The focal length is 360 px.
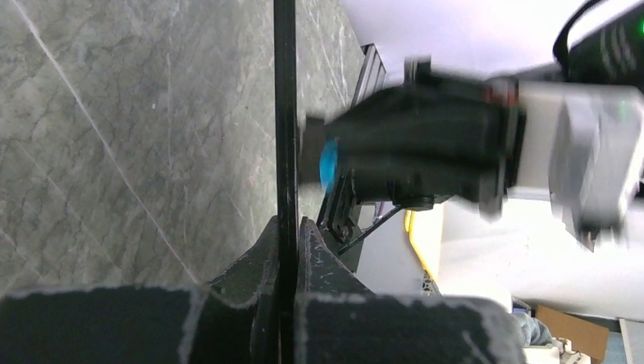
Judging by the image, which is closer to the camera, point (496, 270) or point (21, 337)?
point (21, 337)

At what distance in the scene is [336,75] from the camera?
541mm

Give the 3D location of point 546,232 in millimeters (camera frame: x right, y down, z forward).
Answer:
(945, 212, 1503)

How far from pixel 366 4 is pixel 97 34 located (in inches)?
19.10

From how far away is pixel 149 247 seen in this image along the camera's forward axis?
0.256 m

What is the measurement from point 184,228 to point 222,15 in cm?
20.4

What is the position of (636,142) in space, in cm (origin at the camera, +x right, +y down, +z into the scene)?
(11.7, -1.5, 13.4)

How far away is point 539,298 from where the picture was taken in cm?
210.9

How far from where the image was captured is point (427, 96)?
21.6 cm

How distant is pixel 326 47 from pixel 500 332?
0.529 m

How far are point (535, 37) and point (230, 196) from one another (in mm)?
577

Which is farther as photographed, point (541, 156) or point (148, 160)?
point (148, 160)

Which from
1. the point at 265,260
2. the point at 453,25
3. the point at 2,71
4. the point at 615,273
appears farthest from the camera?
the point at 615,273

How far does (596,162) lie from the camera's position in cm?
14.0

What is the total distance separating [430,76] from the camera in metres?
0.235

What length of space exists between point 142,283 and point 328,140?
0.167 metres

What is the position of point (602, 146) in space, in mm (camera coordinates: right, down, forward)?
(108, -14, 138)

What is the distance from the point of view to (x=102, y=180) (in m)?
0.228

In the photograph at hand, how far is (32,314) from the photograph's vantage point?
1.24 inches

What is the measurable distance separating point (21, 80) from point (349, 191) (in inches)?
15.66

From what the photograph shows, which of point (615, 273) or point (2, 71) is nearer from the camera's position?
point (2, 71)

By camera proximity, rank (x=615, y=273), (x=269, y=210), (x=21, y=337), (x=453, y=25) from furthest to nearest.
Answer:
(x=615, y=273), (x=453, y=25), (x=269, y=210), (x=21, y=337)

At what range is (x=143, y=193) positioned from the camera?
0.833 ft
